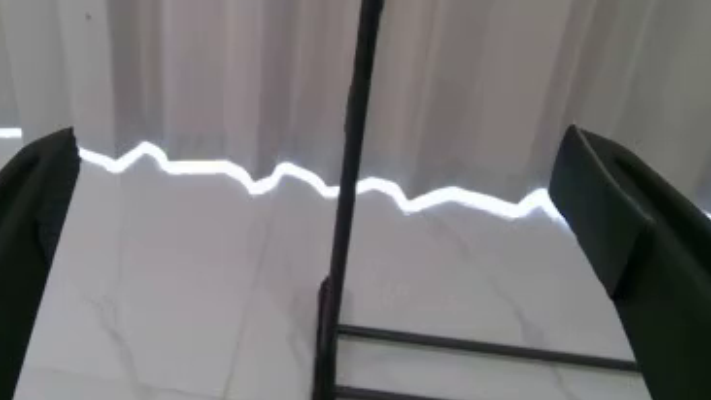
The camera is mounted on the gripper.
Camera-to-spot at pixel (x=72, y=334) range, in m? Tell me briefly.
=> Its depth is about 1.06 metres.
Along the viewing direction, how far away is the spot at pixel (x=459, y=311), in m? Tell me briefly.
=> 1.28 metres or so.
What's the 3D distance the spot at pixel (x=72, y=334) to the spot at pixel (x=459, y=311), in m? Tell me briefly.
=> ~0.72 metres
